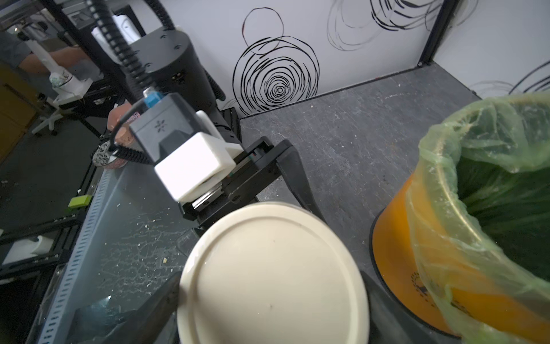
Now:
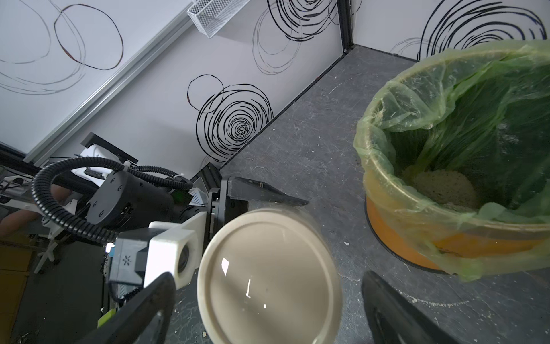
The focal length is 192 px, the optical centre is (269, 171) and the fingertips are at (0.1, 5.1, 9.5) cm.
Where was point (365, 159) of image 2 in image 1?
[430, 166]
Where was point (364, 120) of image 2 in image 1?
[446, 125]
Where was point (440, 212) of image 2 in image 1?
[505, 264]
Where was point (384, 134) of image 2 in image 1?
[460, 152]
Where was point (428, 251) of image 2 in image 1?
[441, 297]
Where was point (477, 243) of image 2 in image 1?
[519, 317]
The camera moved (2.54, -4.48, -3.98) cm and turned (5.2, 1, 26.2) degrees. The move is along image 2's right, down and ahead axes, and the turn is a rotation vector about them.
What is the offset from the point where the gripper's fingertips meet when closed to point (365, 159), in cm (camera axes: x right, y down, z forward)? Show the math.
In image 1: (430, 166)
Lens distortion: small
Corrected for the turn = (430, 166) rotated by (-5.2, -1, -26.2) degrees = (408, 115)
Disparity in y = 115 - 159 = -44 px
Pixels from centre = 115 - 171 = -56 px
Depth = (focal length × move down - pixels from centre × move ahead) / disparity = (192 × (-4.48) - (-56) × (-3.98)) / (-44) = (-860.16 - 222.88) / (-44) = -1083.04 / (-44) = 24.6 cm
Right of the camera ≈ 12.4 cm
Down from the camera ≈ -1.3 cm
From the fingertips = (right, down, depth) - fingertips = (12.4, -1.3, 24.6) - (0.1, 5.1, 9.5) = (12.3, -6.4, 15.1) cm
Is that point where the fingertips would close? no
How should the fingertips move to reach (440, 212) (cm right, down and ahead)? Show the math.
In image 1: (505, 264)
Lens distortion: small
Corrected for the turn = (505, 264) rotated by (-5.2, -1, -26.2) degrees = (522, 168)
Disparity in x = 522 - 440 = 82 px
Pixels from centre = 522 - 269 = 253 px
Depth = (focal length × move right - pixels from centre × move ahead) / disparity = (192 × 2.54 - 253 × (-3.98)) / 82 = (487.68 - (-1006.94)) / 82 = 1494.62 / 82 = 18.2 cm
Right of the camera ≈ 16.3 cm
Down from the camera ≈ 3.7 cm
From the fingertips = (right, down, depth) - fingertips = (16.3, 3.7, 18.2) - (0.1, 5.1, 9.5) = (16.2, -1.4, 8.7) cm
Is that point where the fingertips would close? no
